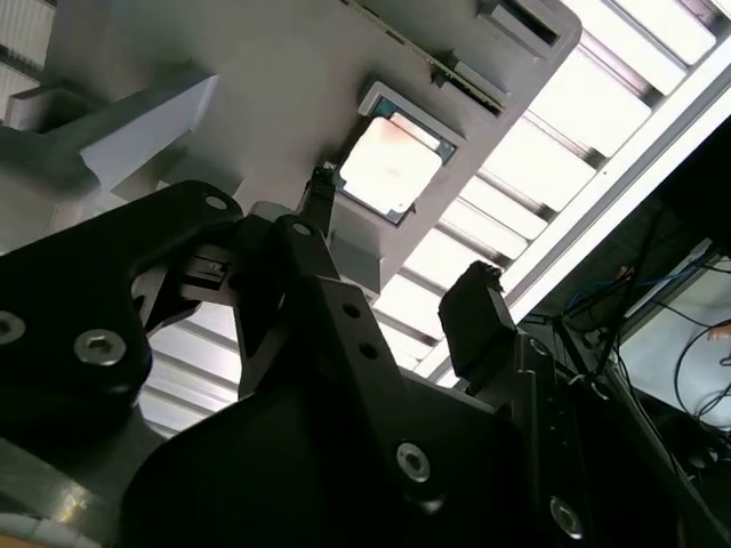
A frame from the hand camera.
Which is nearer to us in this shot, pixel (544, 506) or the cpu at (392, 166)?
pixel (544, 506)

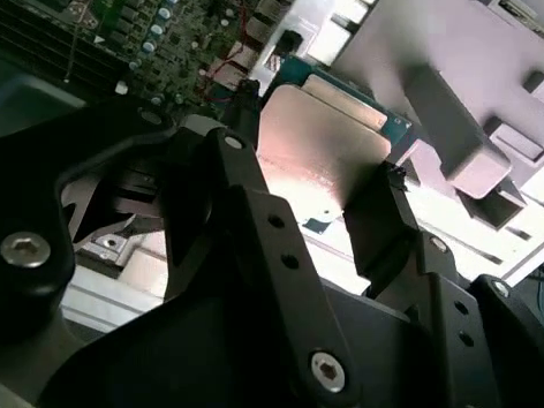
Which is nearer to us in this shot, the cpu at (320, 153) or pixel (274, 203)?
pixel (274, 203)

